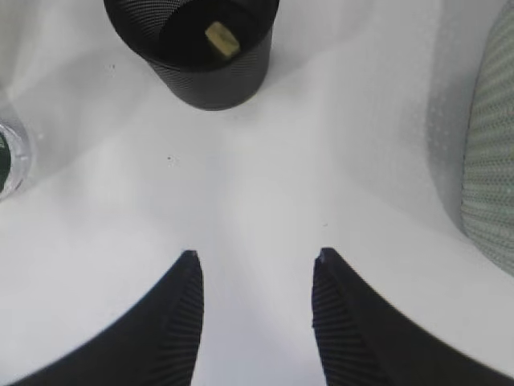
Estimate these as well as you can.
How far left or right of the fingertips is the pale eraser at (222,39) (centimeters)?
left 1.8
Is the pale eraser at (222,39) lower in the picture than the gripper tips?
no
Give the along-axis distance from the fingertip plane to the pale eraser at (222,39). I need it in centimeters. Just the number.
16.6
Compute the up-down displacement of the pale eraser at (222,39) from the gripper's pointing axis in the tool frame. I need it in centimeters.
up 4.9
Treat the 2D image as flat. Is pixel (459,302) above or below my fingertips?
below
